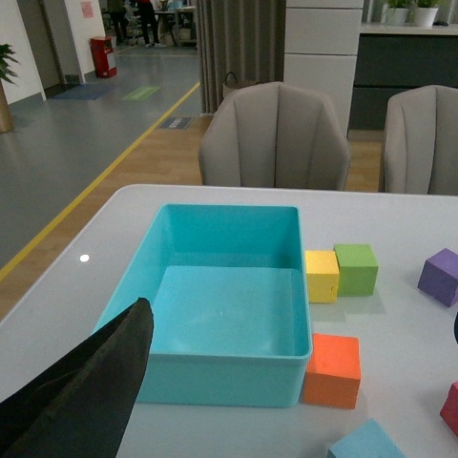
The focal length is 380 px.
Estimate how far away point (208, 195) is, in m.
0.918
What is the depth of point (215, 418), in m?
0.431
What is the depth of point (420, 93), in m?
1.062
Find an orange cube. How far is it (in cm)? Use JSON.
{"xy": [333, 368], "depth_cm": 41.8}
